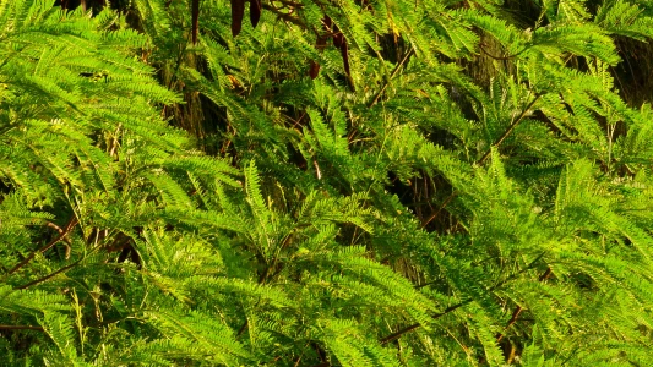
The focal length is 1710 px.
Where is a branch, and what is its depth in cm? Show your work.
Pixel: (47, 246)
Opposite edges: (6, 274), (76, 220)
Size in the image = √((76 - 6)² + (274 - 220)²) = 88 px
Real size ≈ 12.9 cm
Depth = focal length × real size / size in the image = 1710 × 12.9 / 88 = 250.7 cm
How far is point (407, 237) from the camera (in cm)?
262.9
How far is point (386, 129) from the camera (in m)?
2.857
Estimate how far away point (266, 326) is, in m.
2.423
